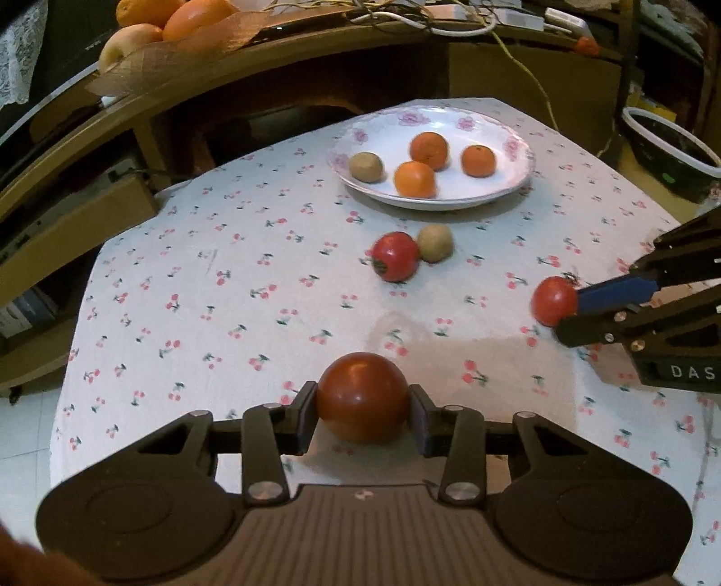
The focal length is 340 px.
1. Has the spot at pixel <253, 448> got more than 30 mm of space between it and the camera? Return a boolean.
true
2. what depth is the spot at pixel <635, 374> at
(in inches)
5.8 in
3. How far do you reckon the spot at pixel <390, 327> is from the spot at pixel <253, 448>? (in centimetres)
12.9 cm
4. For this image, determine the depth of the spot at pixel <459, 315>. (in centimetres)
19.3 cm
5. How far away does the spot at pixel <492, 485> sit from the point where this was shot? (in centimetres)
13.2 cm
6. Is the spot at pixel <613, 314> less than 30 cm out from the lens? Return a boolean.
true
